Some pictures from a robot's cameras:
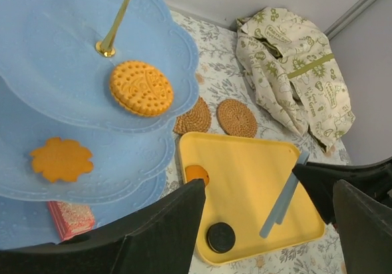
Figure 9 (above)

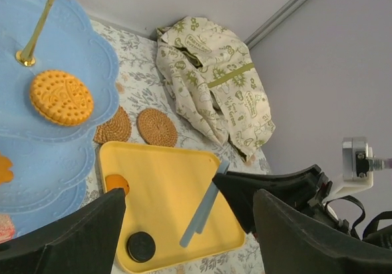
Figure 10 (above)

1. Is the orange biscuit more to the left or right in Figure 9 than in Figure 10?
right
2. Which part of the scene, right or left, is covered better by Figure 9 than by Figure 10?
left
